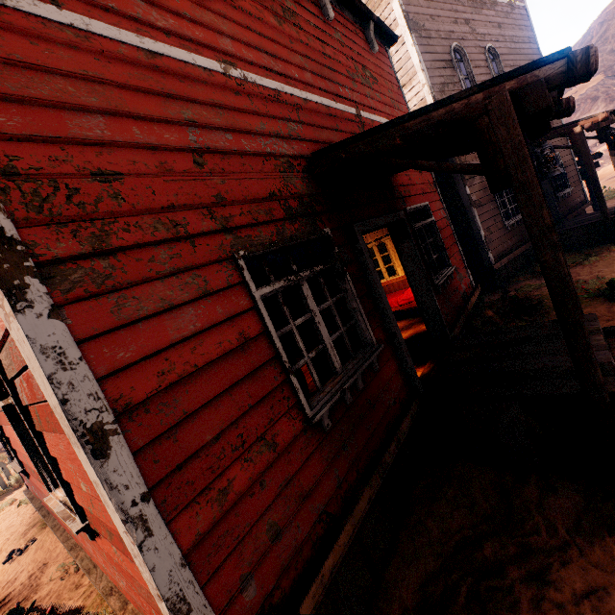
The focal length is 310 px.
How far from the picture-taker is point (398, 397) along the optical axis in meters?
3.75

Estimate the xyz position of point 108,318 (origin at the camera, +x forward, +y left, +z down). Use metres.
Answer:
(1.68, 1.09, 0.06)

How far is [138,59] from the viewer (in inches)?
86.7

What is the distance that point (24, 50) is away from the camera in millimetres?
1694

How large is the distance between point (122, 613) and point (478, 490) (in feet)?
11.5

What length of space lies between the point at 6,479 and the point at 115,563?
14150 mm

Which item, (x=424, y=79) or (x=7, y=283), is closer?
(x=7, y=283)

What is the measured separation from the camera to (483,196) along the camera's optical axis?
9000 millimetres

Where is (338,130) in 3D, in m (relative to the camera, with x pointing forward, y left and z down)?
(4.27, -0.43, -2.46)

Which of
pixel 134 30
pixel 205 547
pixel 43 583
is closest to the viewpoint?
pixel 205 547

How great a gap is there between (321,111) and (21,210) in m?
3.64

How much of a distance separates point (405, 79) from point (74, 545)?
11996mm

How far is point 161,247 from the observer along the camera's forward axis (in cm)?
201

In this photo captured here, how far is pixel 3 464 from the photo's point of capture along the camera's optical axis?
1043 centimetres

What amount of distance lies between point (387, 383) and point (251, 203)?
2485mm

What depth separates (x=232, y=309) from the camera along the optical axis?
228cm

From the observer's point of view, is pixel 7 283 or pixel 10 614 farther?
pixel 10 614

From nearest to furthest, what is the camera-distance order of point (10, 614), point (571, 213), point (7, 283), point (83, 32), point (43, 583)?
point (7, 283), point (83, 32), point (10, 614), point (43, 583), point (571, 213)

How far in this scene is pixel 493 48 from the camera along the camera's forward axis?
10.2 meters

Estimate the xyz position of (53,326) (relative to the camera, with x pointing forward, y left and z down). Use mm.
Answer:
(1480, 1224, 90)

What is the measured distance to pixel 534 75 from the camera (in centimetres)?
230

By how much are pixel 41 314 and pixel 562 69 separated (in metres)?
3.63

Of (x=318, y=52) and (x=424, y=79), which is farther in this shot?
(x=424, y=79)
